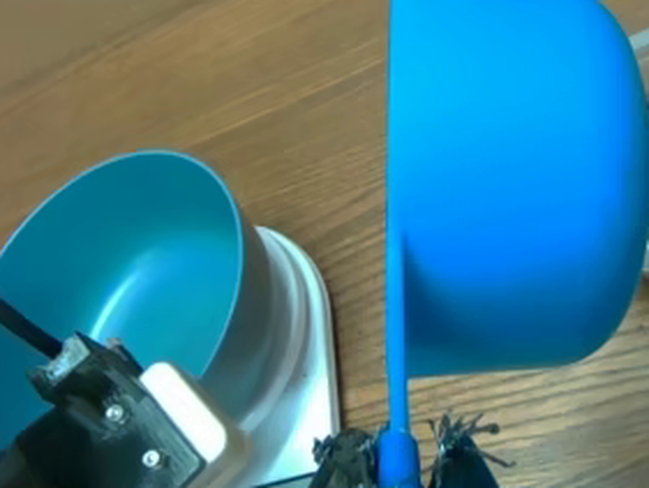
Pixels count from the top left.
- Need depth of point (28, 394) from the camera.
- 42.1 cm, roughly.
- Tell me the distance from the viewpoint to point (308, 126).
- Somewhere near 51.3 cm.
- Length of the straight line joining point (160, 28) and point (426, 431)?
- It's about 43.1 cm.
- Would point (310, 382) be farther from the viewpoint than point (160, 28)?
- no
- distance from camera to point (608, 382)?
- I'd estimate 34.5 cm.
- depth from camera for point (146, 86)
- It's 61.9 cm away.
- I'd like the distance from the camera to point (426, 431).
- Maybe 37.9 cm.
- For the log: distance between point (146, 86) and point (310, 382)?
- My estimate is 32.7 cm.
